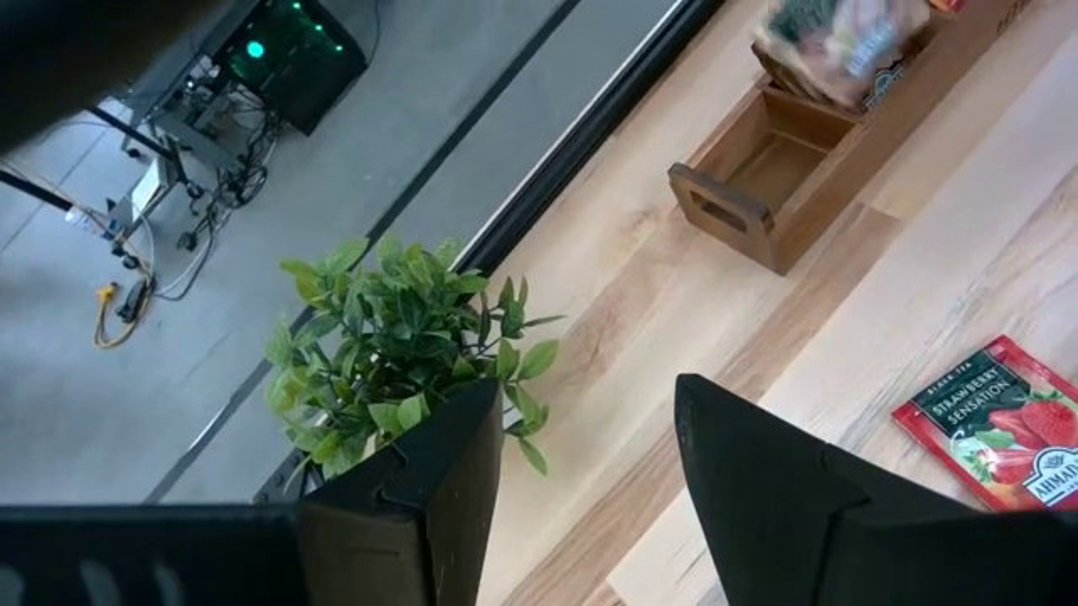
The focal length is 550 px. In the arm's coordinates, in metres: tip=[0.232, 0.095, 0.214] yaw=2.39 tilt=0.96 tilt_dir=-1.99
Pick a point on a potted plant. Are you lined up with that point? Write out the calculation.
Potted plant: at (401, 329)
Going straight down, the gripper lands at: (748, 543)
Error right in the picture ≈ -0.146 m
Error up in the picture ≈ 0.103 m
Picture right, in the arm's axes = (cos(yaw), sin(yaw)) = (cos(2.39), sin(2.39)) = (-0.731, 0.683)
Picture up, in the arm's axes = (-sin(yaw), cos(yaw)) = (-0.683, -0.731)
Move = error right · picture right + error up · picture up = -0.146 · (-0.731, 0.683) + 0.103 · (-0.683, -0.731) = (0.036, -0.175) m
New position = tip + move = (0.232, 0.095) + (0.036, -0.175) = (0.268, -0.080) m
Distance to move = √(0.036² + (-0.175)²) = 0.179 m
Lined up (within 0.02 m)? 0.179 ≥ 0.02, so no
